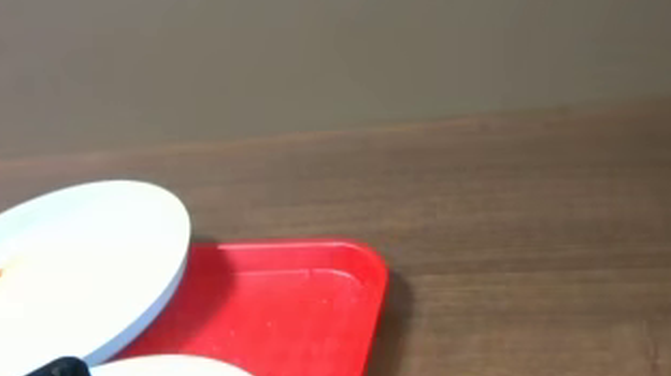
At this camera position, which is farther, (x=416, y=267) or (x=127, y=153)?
(x=127, y=153)

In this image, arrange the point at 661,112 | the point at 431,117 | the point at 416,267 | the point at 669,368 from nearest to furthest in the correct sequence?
the point at 669,368
the point at 416,267
the point at 661,112
the point at 431,117

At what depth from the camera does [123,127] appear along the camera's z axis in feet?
2.248

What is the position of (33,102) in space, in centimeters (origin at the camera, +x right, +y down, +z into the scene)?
(-27.8, -8.2, 68.8)

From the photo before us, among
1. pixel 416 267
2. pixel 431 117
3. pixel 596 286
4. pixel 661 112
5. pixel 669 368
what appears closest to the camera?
pixel 669 368

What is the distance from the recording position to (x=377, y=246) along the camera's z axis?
461mm

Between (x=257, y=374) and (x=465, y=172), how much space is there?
22.6cm

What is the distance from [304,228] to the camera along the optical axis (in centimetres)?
49.9

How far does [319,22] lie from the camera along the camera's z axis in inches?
23.41

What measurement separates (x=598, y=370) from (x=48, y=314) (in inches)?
12.90

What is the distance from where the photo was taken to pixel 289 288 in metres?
0.437

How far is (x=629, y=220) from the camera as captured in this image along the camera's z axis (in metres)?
0.427

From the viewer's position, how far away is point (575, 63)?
0.568 meters

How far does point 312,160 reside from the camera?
591mm

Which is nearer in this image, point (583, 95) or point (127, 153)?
point (583, 95)

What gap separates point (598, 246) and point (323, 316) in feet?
0.557

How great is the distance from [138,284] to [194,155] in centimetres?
20.7

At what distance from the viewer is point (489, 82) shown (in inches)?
23.31

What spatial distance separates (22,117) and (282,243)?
14.63 inches

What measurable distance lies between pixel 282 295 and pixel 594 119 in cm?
30.4

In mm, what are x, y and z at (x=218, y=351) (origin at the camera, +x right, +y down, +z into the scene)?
(-62, 88, 400)

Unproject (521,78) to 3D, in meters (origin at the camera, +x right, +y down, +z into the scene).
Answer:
(0.161, -0.095, 0.584)

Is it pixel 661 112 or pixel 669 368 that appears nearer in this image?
pixel 669 368
